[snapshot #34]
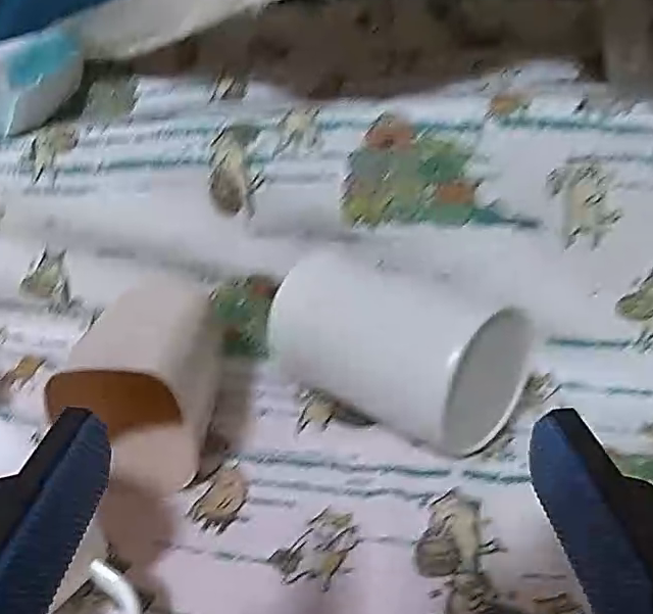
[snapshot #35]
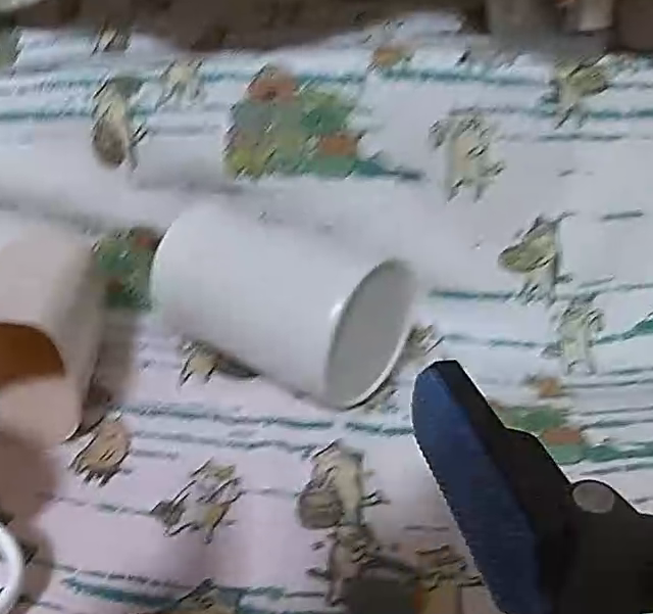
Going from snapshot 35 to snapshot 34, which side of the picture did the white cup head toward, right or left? Right.
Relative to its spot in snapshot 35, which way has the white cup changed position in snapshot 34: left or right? Right.
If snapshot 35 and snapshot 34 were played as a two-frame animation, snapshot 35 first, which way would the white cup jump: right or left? Right.
